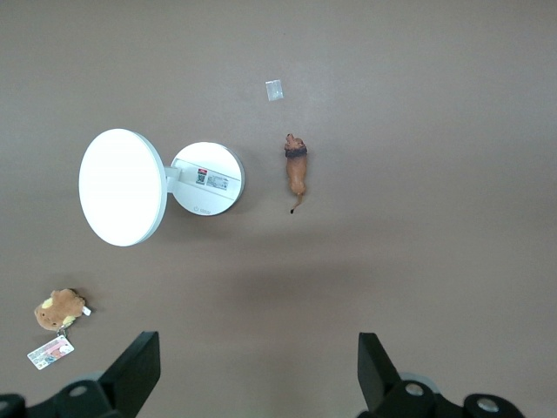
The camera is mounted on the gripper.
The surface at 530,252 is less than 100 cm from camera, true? Yep.
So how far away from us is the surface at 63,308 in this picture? 58.7 cm.
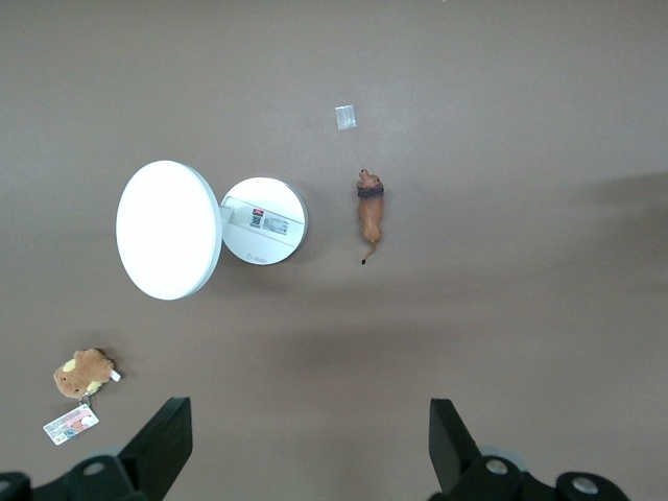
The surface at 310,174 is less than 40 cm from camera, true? Nope.
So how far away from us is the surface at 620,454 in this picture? 60.4 cm.
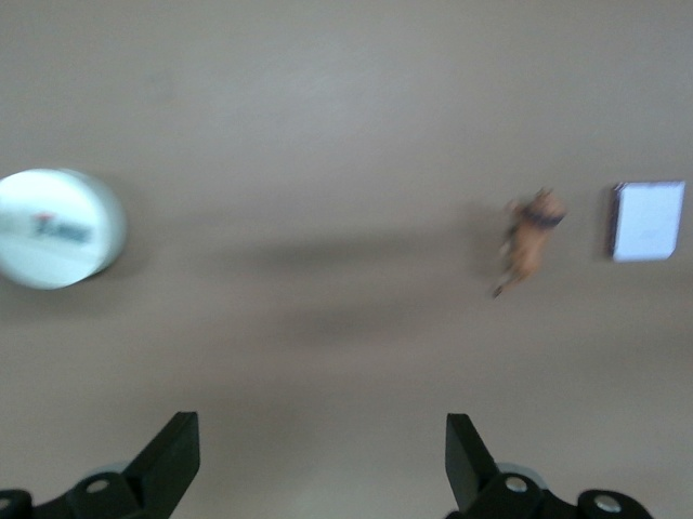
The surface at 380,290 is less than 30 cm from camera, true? Nope.
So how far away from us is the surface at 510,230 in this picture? 48.7 cm.
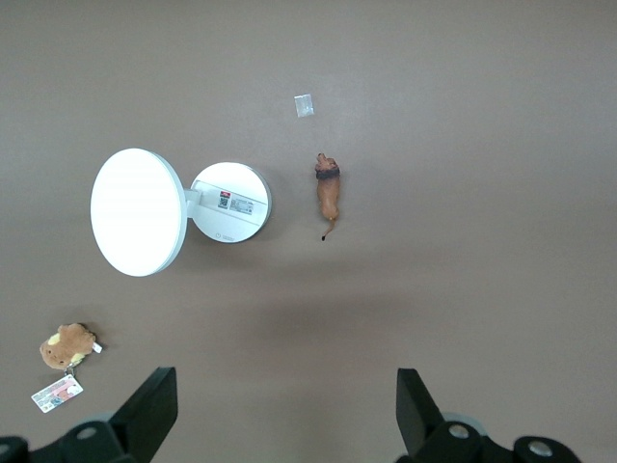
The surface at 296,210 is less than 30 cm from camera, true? Nope.
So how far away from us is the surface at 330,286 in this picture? 59.5 cm.
